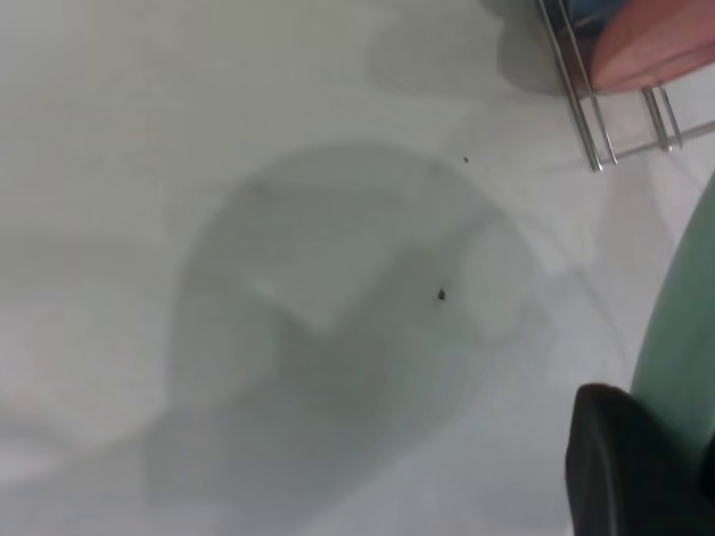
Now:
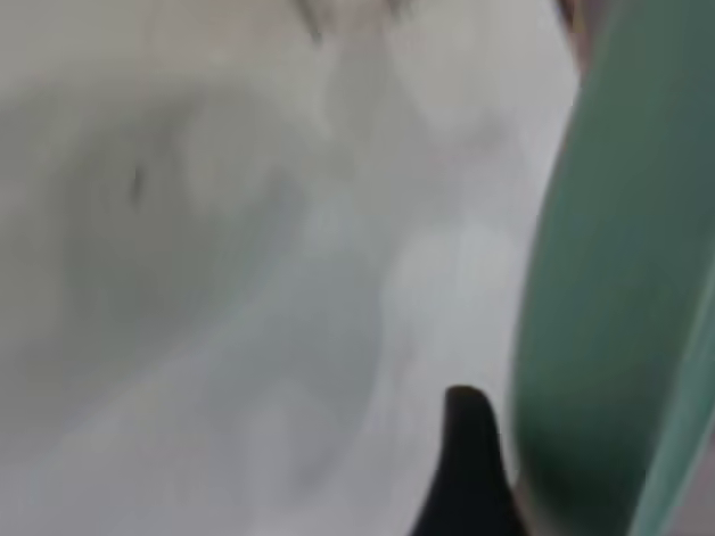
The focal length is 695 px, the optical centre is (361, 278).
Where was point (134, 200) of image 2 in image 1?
[431, 305]
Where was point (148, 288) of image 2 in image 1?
[433, 383]
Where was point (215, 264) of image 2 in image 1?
[486, 369]
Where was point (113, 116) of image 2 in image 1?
[424, 233]
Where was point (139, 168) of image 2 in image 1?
[437, 278]
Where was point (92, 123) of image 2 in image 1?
[409, 237]
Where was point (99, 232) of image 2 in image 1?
[403, 329]
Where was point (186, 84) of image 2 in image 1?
[479, 209]
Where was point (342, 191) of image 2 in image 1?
[597, 315]
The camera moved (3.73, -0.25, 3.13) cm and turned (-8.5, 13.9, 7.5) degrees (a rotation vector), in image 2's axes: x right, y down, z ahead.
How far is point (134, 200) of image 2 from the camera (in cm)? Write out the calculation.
Match in image 1: (431, 305)
Lens distortion: small
With the camera's turn undone = (431, 305) rotated by (8.5, -13.9, -7.5) degrees = (258, 203)
Parallax in x = 258 − 134 = 124 px
Pixels from centre = 258 − 361 = -103 px
Depth = (focal length × move right − pixels from centre × move ahead) ÷ parallax = (695 × 3.73 − (-103) × 3.13) ÷ 124 = (2592.35 − (-322.39)) ÷ 124 = 2914.74 ÷ 124 = 23.5 cm
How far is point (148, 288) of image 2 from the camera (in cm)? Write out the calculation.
Match in image 1: (433, 383)
Lens distortion: small
With the camera's turn undone = (433, 383) rotated by (8.5, -13.9, -7.5) degrees = (270, 280)
Parallax in x = 270 − 148 = 122 px
Pixels from centre = 270 − 361 = -91 px
Depth = (focal length × move right − pixels from centre × move ahead) ÷ parallax = (695 × 3.73 − (-91) × 3.13) ÷ 122 = (2592.35 − (-284.83)) ÷ 122 = 2877.18 ÷ 122 = 23.6 cm
